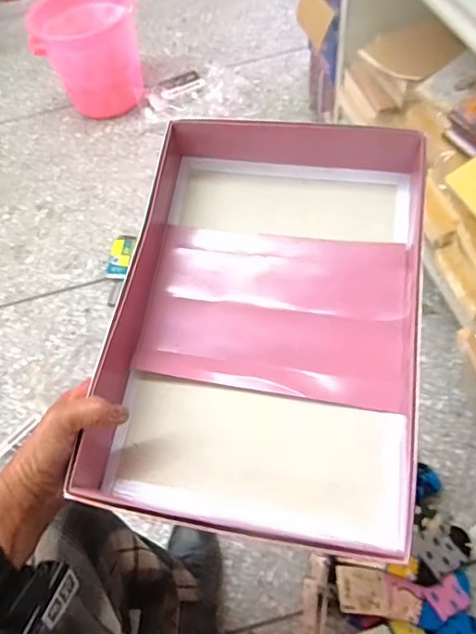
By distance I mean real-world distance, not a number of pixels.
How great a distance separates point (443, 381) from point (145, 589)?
73.2 centimetres

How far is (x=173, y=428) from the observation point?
0.468 meters

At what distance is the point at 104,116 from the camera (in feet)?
5.260

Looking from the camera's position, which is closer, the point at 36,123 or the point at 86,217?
the point at 86,217

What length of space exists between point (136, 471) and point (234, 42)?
1776 mm

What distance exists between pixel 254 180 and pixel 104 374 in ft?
0.857

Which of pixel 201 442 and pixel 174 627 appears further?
pixel 174 627

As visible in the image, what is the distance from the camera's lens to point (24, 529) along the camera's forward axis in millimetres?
398

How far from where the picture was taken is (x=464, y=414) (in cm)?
103.6

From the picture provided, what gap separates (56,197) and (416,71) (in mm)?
1003

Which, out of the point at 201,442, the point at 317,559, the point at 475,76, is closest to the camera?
the point at 201,442

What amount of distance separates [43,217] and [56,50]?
479mm

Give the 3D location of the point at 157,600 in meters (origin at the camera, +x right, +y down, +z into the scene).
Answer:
(-0.090, 0.313, 0.596)

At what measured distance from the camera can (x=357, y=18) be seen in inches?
44.35

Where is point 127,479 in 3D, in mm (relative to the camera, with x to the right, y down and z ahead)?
(-97, 141, 458)

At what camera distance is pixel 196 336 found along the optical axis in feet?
1.658

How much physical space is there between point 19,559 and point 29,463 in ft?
0.231

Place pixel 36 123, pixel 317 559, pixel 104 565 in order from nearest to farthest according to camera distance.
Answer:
pixel 104 565
pixel 317 559
pixel 36 123

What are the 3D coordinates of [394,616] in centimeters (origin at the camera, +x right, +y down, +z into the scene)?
(23.4, 44.8, 82.4)

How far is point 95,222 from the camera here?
140.7 cm

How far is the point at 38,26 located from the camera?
148.9cm

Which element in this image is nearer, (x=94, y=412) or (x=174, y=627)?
(x=94, y=412)

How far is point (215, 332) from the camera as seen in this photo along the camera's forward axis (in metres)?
0.507
